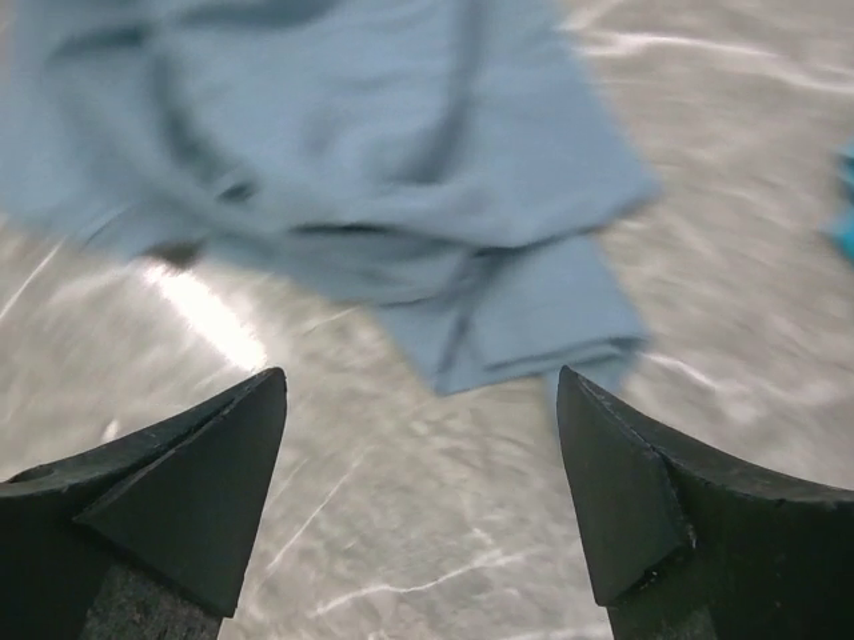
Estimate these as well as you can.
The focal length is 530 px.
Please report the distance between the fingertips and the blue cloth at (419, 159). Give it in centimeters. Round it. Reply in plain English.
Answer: Distance from the claw tips to the blue cloth at (419, 159) is estimated at 14 centimeters.
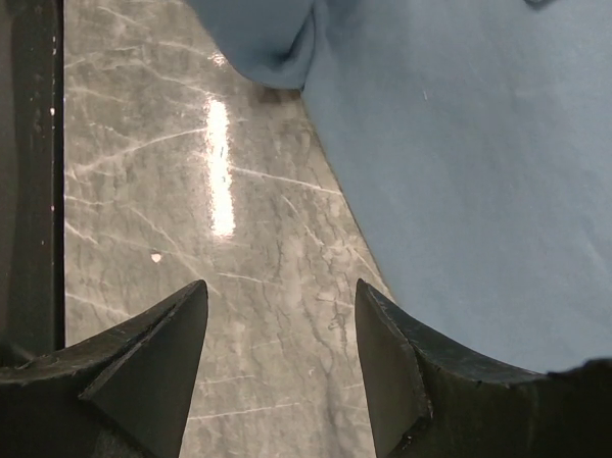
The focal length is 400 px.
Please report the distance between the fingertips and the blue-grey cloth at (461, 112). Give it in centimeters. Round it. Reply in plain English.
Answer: Distance from the claw tips to the blue-grey cloth at (461, 112) is estimated at 21 centimeters.
